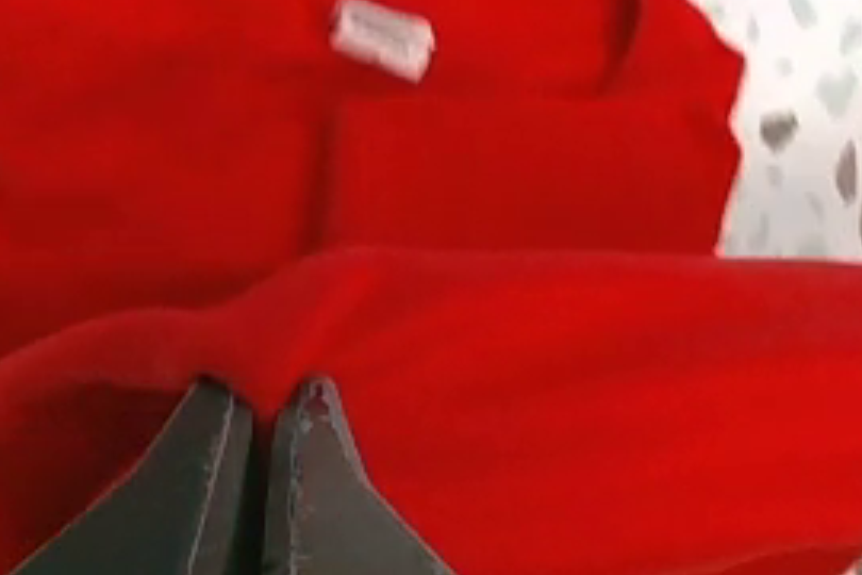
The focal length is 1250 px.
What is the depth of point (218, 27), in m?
0.303
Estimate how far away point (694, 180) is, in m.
0.384
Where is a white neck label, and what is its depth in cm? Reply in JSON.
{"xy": [384, 36], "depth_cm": 32.2}
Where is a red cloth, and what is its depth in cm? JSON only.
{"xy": [119, 116], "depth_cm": 29.0}
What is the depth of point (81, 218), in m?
0.285
